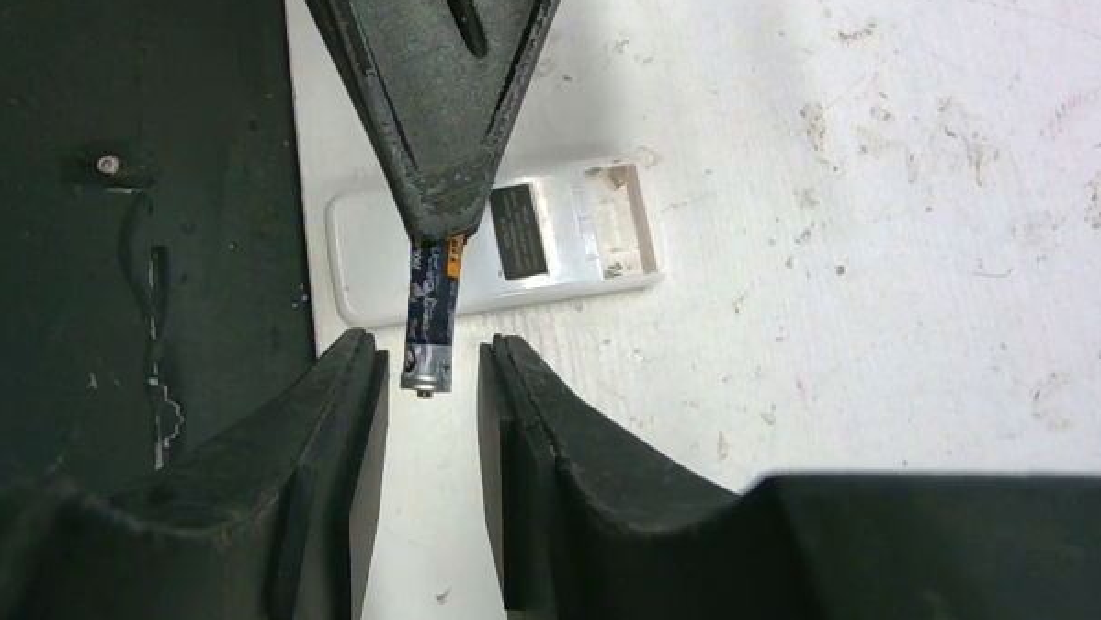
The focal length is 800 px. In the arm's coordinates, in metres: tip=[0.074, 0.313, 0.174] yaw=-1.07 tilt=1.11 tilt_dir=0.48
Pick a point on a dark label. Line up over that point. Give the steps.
Dark label: pixel (513, 218)
Going straight down, the gripper lands at: (430, 350)
Gap right in the image ≈ 0.037 m
Gap up in the image ≈ 0.070 m
Image right, in the arm's axes = (cos(yaw), sin(yaw)) = (cos(-1.07), sin(-1.07)) = (0.480, -0.877)
Image up, in the arm's axes = (-sin(yaw), cos(yaw)) = (0.877, 0.480)
Move = gap right · image right + gap up · image up = 0.037 · (0.480, -0.877) + 0.070 · (0.877, 0.480) = (0.079, 0.001) m
New position = tip + move = (0.074, 0.313) + (0.079, 0.001) = (0.153, 0.314) m
Length of the move = √(0.079² + 0.001²) = 0.079 m
Lined up already (within 0.02 m)? 0.079 ≥ 0.02, so no
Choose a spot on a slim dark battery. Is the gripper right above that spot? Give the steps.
Slim dark battery: pixel (432, 254)
Going straight down, the gripper lands at: (430, 350)
Gap right in the image ≈ 0.000 m
Gap up in the image ≈ 0.018 m
Image right, in the arm's axes = (cos(yaw), sin(yaw)) = (cos(-1.07), sin(-1.07)) = (0.480, -0.877)
Image up, in the arm's axes = (-sin(yaw), cos(yaw)) = (0.877, 0.480)
Move = gap right · image right + gap up · image up = 0.000 · (0.480, -0.877) + 0.018 · (0.877, 0.480) = (0.016, 0.009) m
New position = tip + move = (0.074, 0.313) + (0.016, 0.009) = (0.090, 0.322) m
Length of the move = √(0.016² + 0.009²) = 0.018 m
Lined up (within 0.02 m)? 0.018 < 0.02, so yes
